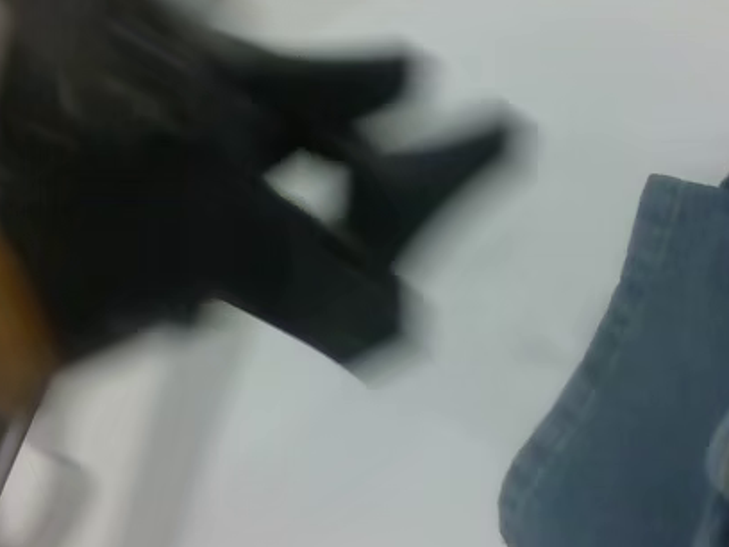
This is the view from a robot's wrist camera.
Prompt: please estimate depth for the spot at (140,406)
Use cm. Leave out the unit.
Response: 73.2

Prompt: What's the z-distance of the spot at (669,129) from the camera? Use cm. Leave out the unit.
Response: 47.9

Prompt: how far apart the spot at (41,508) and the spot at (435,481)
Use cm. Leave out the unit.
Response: 38.7

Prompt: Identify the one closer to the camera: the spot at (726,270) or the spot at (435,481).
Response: spot at (726,270)

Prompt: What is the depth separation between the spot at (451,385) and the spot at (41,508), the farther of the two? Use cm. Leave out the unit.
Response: 26.1

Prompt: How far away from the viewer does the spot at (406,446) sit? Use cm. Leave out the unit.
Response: 52.7

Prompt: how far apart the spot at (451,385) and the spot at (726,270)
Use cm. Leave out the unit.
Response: 15.1

